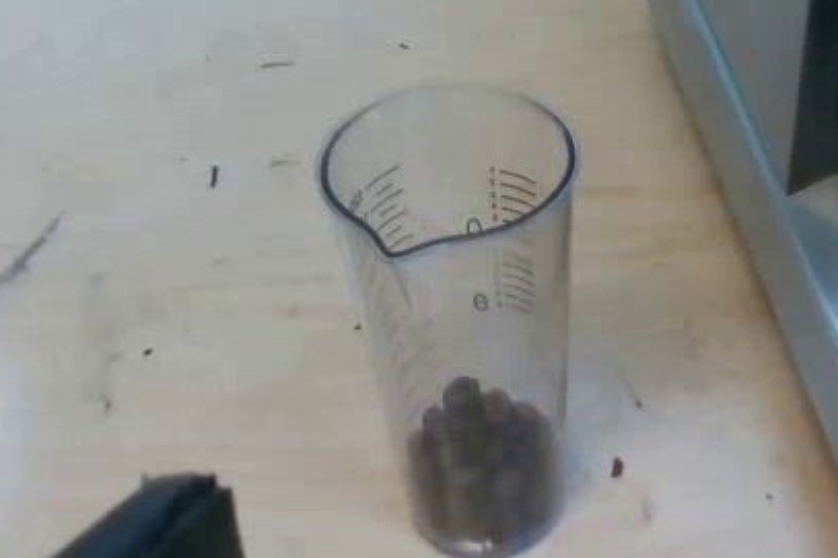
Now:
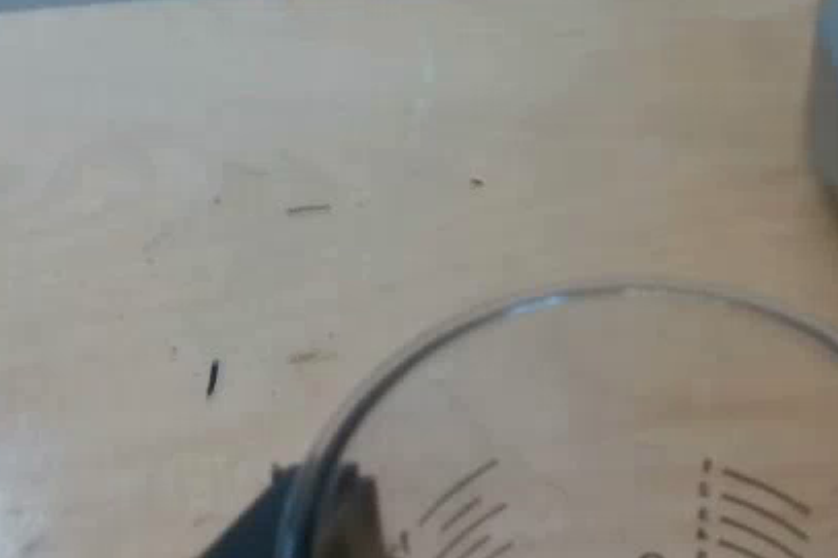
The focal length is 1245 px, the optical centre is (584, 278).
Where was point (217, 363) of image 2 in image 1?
[216, 167]
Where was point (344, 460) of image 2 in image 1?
moved
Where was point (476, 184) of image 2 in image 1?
[403, 48]
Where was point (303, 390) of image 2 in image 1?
[279, 183]
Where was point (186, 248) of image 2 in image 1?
[185, 90]
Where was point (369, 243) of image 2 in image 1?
[323, 87]
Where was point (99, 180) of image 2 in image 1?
[114, 43]
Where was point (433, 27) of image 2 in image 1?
out of view
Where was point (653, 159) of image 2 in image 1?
[538, 29]
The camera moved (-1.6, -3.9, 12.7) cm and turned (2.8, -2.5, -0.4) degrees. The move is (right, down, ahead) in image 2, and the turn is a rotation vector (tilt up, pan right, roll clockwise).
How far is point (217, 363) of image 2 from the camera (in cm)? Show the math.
In image 1: (216, 167)
Lens distortion: small
Without the rotation = (216, 167) rotated by (-2.8, 2.5, 0.4) degrees = (276, 227)
Shift in y = 227 - 363 = -136 px
Pixels from centre = 227 - 278 = -51 px
Depth = (focal length * move down - pixels from centre * move ahead) / shift = (1245 * (-3.9) - (-51) * 12.7) / (-136) = (-4855.5 - (-647.7)) / (-136) = -4207.8 / (-136) = 30.9 cm
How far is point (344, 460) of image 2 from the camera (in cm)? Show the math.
In image 1: it moved, so can't triangulate
Depth by eye ≈ 10.7 cm
